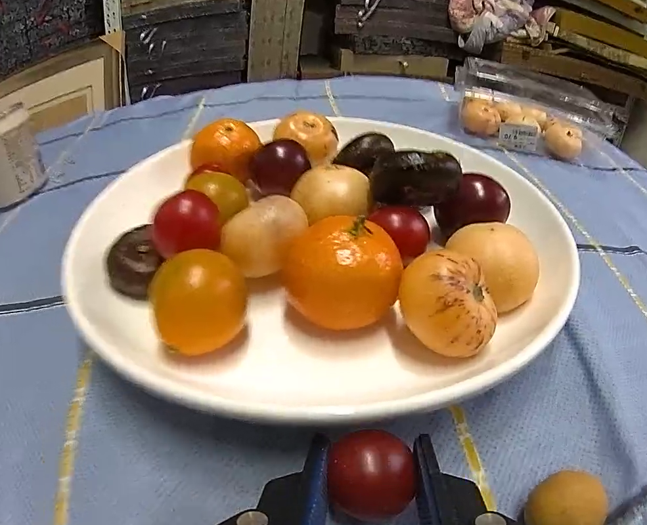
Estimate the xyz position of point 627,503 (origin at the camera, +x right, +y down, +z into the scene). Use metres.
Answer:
(0.118, 0.089, 0.102)

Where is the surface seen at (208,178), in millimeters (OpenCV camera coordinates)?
(-59, -45, 199)

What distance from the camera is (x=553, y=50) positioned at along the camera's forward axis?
3.464ft

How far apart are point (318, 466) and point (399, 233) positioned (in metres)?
0.11

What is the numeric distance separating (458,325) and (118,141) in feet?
1.35

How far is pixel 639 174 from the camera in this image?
0.37m

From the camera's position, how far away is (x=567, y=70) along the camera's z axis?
3.548ft

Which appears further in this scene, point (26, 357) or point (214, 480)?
point (26, 357)

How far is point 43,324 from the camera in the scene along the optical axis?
0.593ft

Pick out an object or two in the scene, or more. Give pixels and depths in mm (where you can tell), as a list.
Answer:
- small tan fruit (565, 507): 90 mm
- red tomato (370, 475): 97 mm
- white jar (9, 153)
- white plate (304, 402)

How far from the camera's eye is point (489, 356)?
0.458 feet

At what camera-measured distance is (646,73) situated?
106.7 cm

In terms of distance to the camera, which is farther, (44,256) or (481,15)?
(481,15)

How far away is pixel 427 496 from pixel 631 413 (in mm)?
128

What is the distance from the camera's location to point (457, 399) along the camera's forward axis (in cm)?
10.6

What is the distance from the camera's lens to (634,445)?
0.401 feet

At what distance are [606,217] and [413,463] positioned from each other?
29.1 centimetres
